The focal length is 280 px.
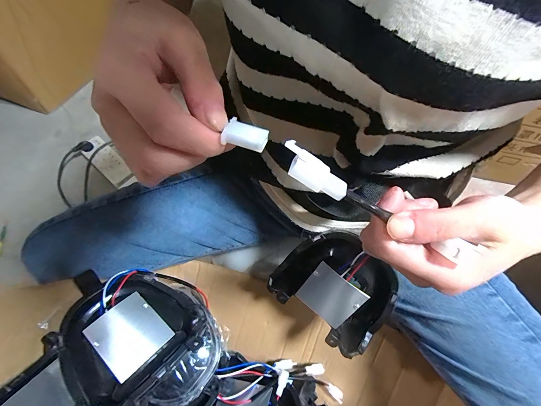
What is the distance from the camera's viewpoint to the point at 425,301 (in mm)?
330

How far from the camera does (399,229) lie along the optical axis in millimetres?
147

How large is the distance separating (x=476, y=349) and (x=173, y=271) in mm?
389

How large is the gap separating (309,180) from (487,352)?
0.973ft

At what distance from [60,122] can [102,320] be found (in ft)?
3.428

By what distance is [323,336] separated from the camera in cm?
44.1

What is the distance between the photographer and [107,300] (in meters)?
0.331

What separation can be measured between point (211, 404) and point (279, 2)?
440 millimetres

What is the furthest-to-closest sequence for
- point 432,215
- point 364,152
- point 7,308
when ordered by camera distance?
point 7,308 > point 364,152 > point 432,215

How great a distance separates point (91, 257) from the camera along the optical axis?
13.08 inches

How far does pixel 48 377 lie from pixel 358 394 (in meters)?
0.411

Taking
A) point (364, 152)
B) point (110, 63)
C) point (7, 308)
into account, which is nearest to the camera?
point (110, 63)

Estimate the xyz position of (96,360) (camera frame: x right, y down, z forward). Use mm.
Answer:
(-187, 168, 300)

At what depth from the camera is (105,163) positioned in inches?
35.14

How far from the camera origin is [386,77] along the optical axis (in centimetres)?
15.3

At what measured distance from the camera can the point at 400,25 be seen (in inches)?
5.36

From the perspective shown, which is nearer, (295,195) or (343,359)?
(295,195)

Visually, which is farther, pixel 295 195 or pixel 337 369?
pixel 337 369

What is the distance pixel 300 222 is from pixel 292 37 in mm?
204

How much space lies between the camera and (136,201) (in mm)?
361

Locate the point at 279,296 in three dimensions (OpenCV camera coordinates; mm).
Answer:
(12, 124, 371)

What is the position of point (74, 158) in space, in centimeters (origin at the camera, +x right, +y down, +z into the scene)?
(-64.7, -14.7, 92.5)

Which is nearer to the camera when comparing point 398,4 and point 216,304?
point 398,4
